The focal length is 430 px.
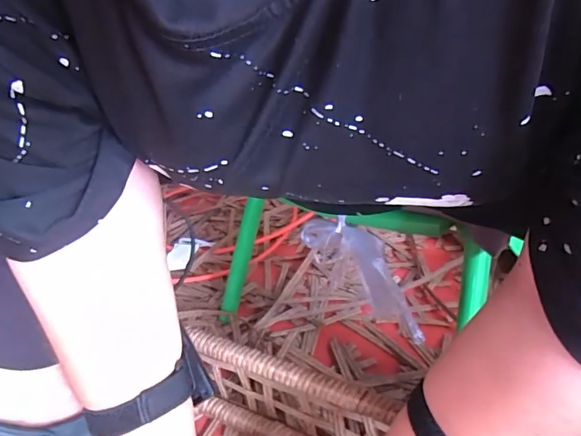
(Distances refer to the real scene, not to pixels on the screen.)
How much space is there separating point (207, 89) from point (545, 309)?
0.606 feet

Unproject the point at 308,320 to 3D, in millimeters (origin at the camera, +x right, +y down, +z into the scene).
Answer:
(29, 168, 708)

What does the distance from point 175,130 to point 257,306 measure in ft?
1.90

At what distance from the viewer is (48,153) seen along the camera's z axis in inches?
8.40

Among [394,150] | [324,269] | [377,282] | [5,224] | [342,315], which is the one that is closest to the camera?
[394,150]

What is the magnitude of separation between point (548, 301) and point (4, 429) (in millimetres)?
532

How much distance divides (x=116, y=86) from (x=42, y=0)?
40mm

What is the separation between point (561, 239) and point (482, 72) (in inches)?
3.33

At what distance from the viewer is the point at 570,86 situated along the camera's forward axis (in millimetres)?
140

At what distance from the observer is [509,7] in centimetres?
12.2

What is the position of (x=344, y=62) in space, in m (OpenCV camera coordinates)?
(0.020, -0.058, 0.160)

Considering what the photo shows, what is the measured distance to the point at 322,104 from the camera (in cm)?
17.7

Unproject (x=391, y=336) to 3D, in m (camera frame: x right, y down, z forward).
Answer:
(0.156, 0.182, 0.667)

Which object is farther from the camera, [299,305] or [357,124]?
[299,305]

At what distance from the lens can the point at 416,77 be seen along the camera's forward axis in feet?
0.50

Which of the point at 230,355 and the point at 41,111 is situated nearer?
the point at 41,111

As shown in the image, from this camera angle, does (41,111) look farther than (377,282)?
No

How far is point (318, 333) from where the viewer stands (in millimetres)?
676

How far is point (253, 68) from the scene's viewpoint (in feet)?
0.58

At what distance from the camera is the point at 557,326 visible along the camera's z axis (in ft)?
0.65

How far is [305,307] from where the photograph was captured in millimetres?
734

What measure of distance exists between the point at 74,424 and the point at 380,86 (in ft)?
1.69

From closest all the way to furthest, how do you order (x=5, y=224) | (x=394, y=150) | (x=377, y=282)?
(x=394, y=150) < (x=5, y=224) < (x=377, y=282)
